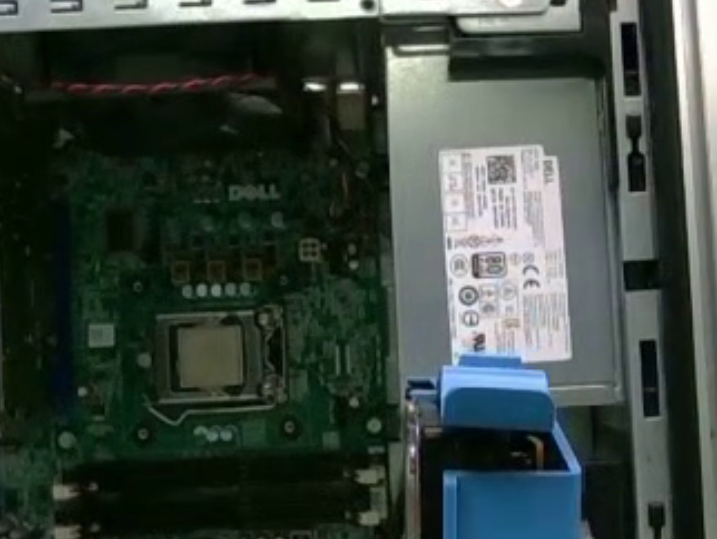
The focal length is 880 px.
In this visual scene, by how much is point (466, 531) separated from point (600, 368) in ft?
0.633

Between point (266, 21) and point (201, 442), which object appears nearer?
point (266, 21)

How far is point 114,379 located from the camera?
455 mm

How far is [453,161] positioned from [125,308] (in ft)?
0.710

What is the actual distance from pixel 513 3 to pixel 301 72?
3.52 inches

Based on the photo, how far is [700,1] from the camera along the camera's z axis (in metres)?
0.478

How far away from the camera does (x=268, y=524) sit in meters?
0.438

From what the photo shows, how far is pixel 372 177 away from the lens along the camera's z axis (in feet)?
1.506

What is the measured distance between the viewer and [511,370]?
14.1cm

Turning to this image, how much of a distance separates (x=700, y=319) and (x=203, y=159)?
275 millimetres

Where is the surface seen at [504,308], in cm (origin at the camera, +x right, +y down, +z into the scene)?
(5.2, 1.4, 30.9)

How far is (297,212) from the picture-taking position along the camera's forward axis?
18.08 inches

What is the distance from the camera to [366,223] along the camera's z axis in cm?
45.8

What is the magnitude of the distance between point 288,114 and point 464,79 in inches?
3.32

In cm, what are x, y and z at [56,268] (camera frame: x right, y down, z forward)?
(-14.8, 0.0, 44.7)

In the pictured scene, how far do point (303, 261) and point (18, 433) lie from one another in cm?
15.6

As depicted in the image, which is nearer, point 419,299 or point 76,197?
point 419,299

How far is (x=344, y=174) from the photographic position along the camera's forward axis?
45.9 centimetres

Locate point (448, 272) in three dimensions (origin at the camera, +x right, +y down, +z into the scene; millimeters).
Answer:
(32, 1, 312)

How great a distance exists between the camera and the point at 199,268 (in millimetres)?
457

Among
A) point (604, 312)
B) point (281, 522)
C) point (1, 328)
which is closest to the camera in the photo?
point (604, 312)

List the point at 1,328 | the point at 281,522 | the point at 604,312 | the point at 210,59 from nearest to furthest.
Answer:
the point at 604,312
the point at 210,59
the point at 1,328
the point at 281,522
